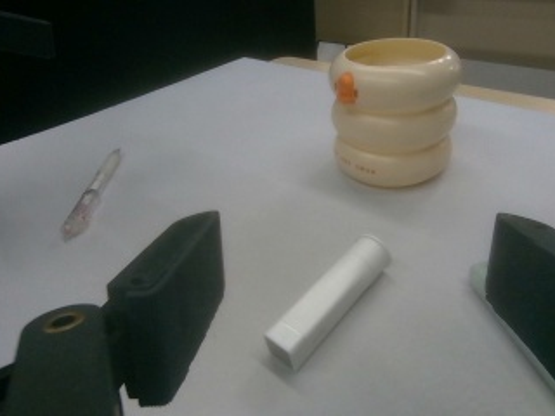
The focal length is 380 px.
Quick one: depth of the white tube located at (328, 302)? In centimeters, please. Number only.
20.1
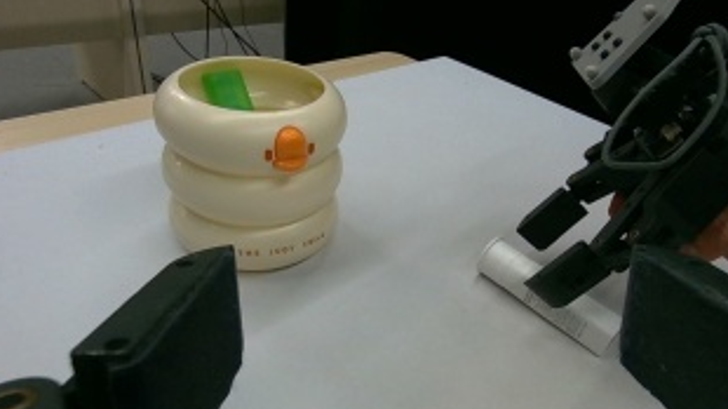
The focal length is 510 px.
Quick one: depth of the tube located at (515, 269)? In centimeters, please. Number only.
30.2
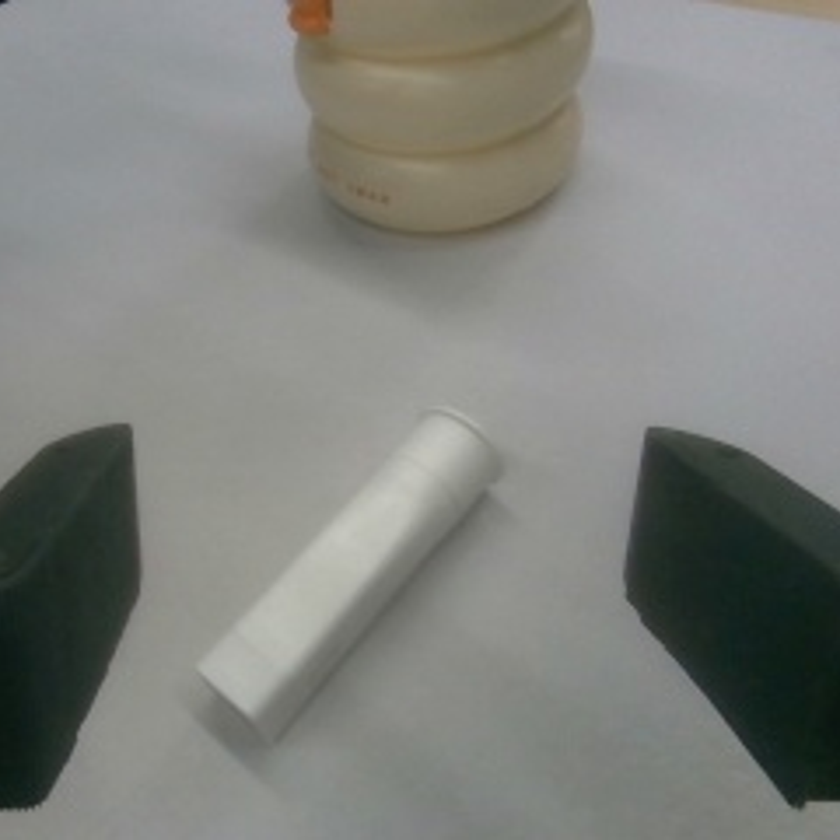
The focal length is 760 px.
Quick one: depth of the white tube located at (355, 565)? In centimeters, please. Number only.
17.3
